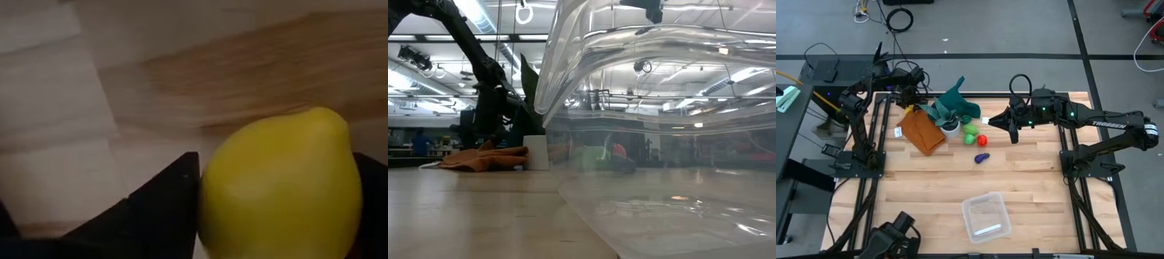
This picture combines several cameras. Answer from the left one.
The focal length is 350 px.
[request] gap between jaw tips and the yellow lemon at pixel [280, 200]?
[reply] 1.0 in
